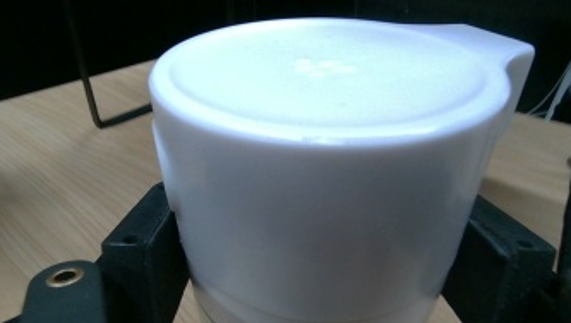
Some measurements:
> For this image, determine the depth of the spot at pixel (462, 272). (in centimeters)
8.0 centimeters
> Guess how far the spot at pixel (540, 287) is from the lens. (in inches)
2.7 inches
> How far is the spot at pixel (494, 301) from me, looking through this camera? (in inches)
2.7 inches
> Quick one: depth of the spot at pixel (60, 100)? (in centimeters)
35.3 centimeters
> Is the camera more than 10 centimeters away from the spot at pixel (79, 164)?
yes
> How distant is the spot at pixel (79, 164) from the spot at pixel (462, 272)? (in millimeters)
256 millimeters
